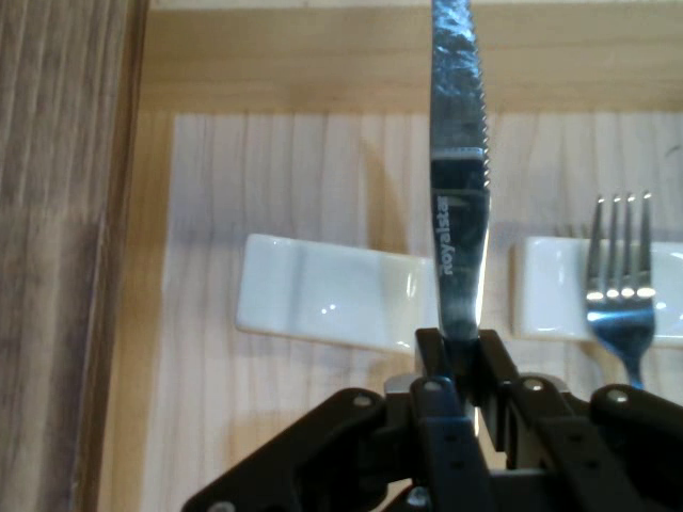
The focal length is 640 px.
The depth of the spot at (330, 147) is 32.1 cm.
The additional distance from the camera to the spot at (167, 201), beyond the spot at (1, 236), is 11.6 cm.
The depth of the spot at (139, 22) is 23.1 cm.
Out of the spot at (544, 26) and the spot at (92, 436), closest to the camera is the spot at (92, 436).
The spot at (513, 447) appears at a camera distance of 13.7 cm.
